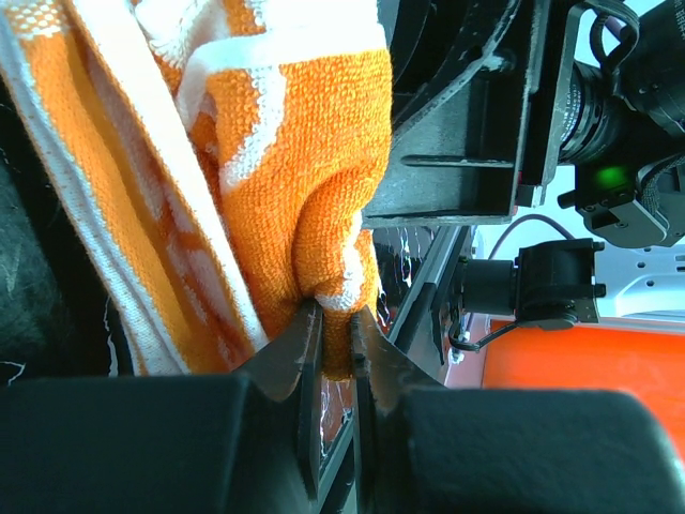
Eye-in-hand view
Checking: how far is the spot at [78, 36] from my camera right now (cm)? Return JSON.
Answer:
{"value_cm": 8.3}
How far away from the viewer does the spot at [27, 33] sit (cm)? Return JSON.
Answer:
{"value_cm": 7.8}
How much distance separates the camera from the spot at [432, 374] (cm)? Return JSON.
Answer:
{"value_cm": 41.4}
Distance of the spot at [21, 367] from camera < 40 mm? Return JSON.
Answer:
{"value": false}
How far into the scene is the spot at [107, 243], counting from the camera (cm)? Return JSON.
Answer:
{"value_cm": 9.3}
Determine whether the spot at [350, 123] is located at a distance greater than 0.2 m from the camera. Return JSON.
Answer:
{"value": false}
